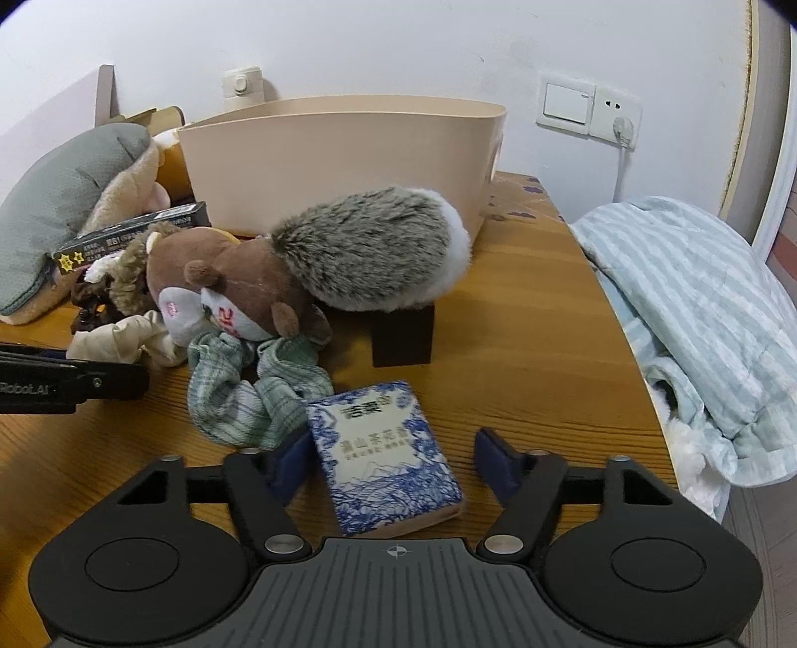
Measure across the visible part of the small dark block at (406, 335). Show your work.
Actual size ≈ 3.2 cm
Edge pixels: (371, 338), (433, 334)
Size in the image = √((433 − 371)² + (338 − 334)²) = 62 px
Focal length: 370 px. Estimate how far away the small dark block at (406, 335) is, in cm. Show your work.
Depth = focal length × actual size / size in the image = 370 × 3.2 / 62 = 19.1 cm
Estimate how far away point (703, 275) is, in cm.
26.9
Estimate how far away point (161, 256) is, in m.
0.17
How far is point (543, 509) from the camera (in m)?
0.07
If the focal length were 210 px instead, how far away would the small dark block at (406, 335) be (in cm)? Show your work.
Depth = focal length × actual size / size in the image = 210 × 3.2 / 62 = 10.8 cm
